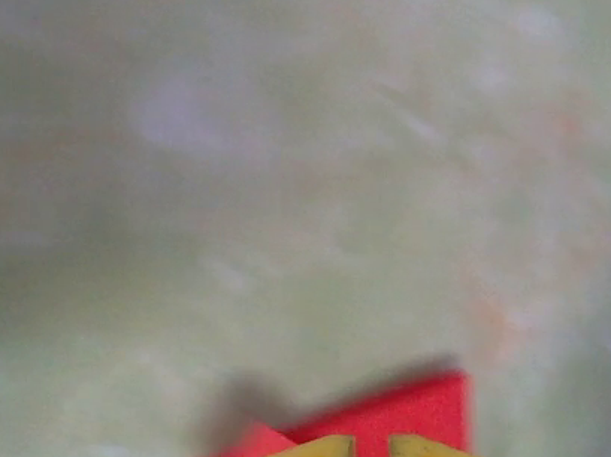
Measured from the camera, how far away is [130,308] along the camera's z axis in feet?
0.411

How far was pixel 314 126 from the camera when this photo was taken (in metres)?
0.143

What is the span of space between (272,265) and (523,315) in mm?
95

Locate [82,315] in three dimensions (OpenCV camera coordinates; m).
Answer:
(-0.044, 0.017, 0.121)

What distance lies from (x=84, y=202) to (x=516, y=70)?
13.0 centimetres

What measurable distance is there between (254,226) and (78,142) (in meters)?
0.041

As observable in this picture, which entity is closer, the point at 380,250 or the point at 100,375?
the point at 100,375

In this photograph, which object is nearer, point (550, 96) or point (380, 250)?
point (380, 250)

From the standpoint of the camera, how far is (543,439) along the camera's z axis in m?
0.199

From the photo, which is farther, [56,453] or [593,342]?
[593,342]

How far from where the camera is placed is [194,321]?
0.132 metres

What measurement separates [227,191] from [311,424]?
64 millimetres

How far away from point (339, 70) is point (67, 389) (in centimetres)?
9.3

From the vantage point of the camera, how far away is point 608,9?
0.646 ft

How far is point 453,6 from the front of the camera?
161mm

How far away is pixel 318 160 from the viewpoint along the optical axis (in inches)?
5.68

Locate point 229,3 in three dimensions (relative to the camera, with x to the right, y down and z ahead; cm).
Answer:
(-1.6, -4.9, 13.0)

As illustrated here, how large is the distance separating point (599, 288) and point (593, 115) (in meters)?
0.064

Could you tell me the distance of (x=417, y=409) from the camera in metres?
0.162

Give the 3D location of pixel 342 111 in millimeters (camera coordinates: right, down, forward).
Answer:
(9, -29, 147)

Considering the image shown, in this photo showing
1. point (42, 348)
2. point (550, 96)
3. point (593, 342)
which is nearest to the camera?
point (42, 348)

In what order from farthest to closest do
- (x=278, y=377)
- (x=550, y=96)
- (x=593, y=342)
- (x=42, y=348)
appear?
(x=593, y=342) > (x=550, y=96) > (x=278, y=377) > (x=42, y=348)

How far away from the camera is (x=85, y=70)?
11.7 centimetres
